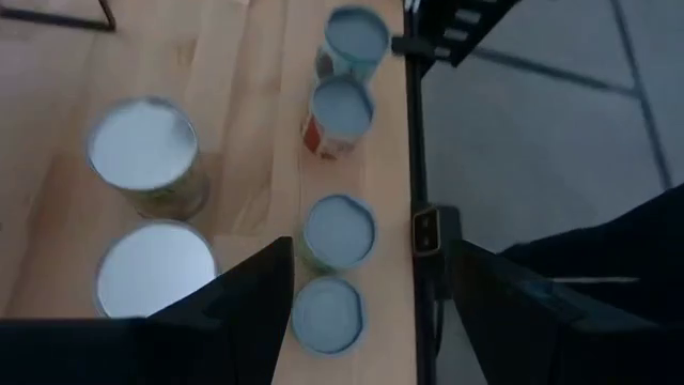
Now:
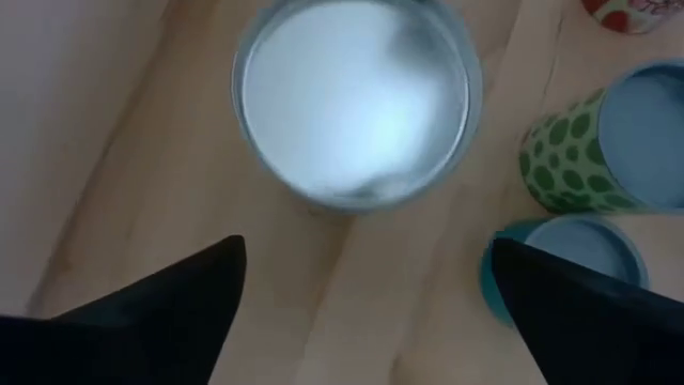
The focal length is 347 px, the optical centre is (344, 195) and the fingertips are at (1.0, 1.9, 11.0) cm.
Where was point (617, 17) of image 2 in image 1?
[325, 155]
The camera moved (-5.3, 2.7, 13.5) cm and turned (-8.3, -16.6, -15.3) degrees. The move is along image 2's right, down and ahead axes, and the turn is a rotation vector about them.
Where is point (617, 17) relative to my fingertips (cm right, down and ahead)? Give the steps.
Match in image 1: (325, 155)
Lens distortion: small
Without the rotation = (325, 155) rotated by (8.3, 16.6, 15.3) degrees = (446, 111)
Parallax in x = 446 - 617 = -171 px
Pixels from centre = 446 - 344 = 102 px
Depth = (focal length * move right - pixels from centre * move ahead) / parallax = (347 * (-5.3) - 102 * 13.5) / (-171) = (-1839.1 - 1377) / (-171) = -3216.1 / (-171) = 18.8 cm
Right of the camera ~ 15.0 cm
Down from the camera ~ -9.8 cm
From the fingertips = (right, down, depth) - fingertips = (15.0, -9.8, 18.8) - (1.0, 1.9, 11.0) = (14.0, -11.7, 7.8) cm
Would closing now pinch that exact spot? no
